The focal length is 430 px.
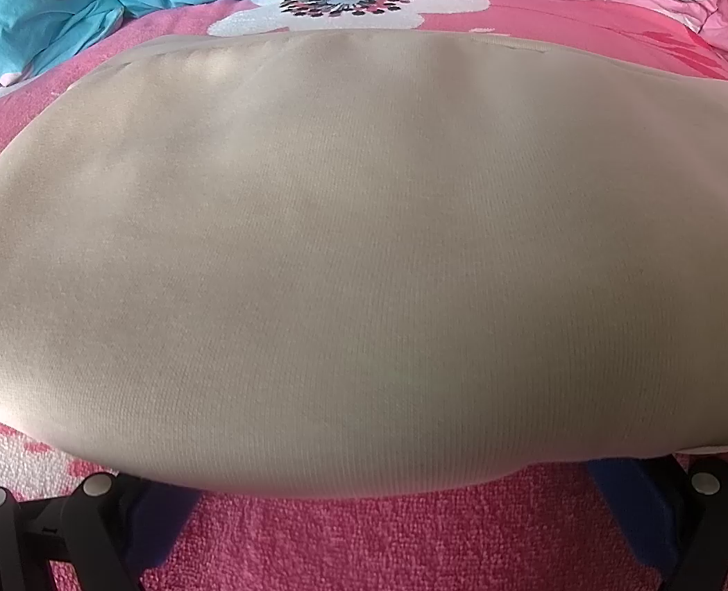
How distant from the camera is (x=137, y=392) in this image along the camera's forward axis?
68 mm

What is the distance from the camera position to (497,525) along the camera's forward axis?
10.9 centimetres

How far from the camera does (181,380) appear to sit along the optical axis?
0.07 meters

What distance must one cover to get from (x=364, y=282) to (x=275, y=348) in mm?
19

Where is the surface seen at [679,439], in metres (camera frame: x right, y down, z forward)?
(0.061, 0.029, 0.064)

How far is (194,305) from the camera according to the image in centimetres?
7.7

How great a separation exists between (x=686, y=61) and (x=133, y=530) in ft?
1.71

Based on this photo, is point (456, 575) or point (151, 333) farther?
point (456, 575)

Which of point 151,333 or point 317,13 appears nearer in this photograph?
point 151,333

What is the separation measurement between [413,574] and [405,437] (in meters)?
0.07

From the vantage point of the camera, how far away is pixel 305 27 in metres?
0.31

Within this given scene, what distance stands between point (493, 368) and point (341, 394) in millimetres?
25

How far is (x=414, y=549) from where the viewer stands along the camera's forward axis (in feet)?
0.35

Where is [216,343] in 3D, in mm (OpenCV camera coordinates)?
(-26, 8, 72)

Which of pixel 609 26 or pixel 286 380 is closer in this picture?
pixel 286 380

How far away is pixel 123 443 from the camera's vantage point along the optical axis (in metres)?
0.07

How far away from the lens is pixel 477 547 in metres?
0.10

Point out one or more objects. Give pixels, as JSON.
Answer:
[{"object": "folded beige knit garment", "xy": [399, 253]}]
